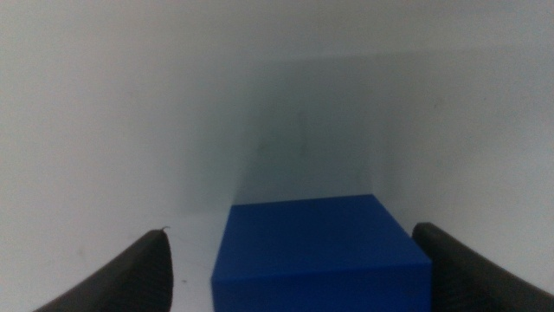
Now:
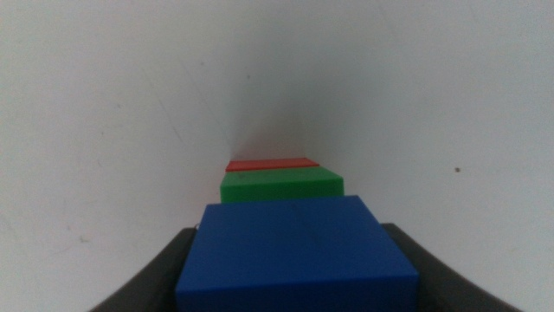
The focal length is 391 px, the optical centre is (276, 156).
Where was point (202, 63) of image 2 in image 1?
out of view
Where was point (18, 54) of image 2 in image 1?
out of view
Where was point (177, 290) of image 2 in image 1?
on the gripper
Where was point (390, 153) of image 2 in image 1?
out of view
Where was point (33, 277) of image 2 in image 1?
out of view
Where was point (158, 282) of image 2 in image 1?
on the gripper
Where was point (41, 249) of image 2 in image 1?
out of view
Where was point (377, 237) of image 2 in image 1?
on the gripper
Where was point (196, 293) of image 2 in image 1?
on the gripper
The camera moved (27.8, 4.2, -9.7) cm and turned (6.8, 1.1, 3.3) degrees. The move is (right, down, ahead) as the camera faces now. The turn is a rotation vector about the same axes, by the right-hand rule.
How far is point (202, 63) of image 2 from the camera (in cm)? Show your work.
Match in image 1: out of view, so can't triangulate
Estimated depth ~ 24.7 cm
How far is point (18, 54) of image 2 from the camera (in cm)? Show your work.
Match in image 1: out of view, so can't triangulate
Estimated depth ~ 24.0 cm
